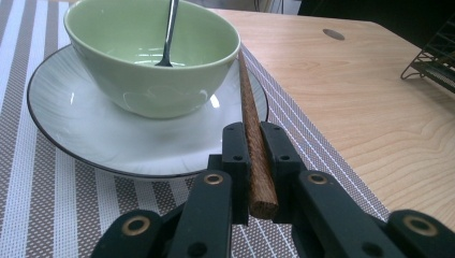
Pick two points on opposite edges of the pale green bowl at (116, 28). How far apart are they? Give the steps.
Actual size ≈ 9.5 cm
Edges: (81, 59), (234, 59)
Size in pixels = 234 − 81 = 153 px
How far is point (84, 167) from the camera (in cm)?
15.8
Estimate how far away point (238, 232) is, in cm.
15.2
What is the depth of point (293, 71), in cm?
32.6
